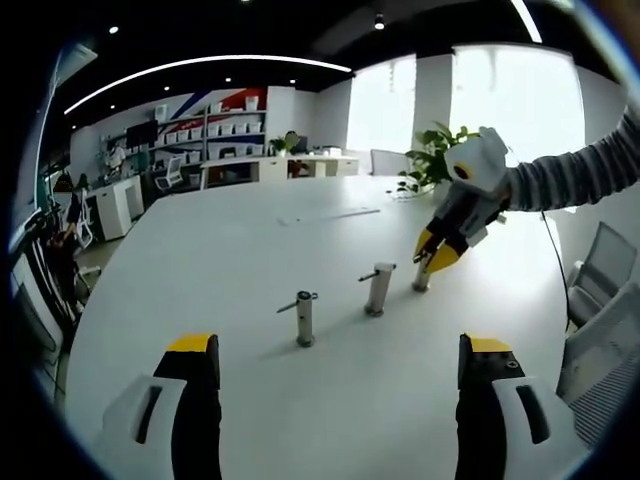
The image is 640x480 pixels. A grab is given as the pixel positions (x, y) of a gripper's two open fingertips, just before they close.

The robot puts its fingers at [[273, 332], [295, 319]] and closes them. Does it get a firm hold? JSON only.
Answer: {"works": false, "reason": "finger_hits_object"}

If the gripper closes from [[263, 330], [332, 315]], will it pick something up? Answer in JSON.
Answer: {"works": true}

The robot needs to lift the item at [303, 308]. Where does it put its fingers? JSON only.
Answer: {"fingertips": [[287, 341], [322, 307]]}

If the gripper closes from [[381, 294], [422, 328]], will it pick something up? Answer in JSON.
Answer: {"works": false, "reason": "finger_hits_object"}

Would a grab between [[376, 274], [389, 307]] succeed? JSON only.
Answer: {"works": true}

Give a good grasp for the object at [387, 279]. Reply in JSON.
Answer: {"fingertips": [[358, 277], [395, 306]]}

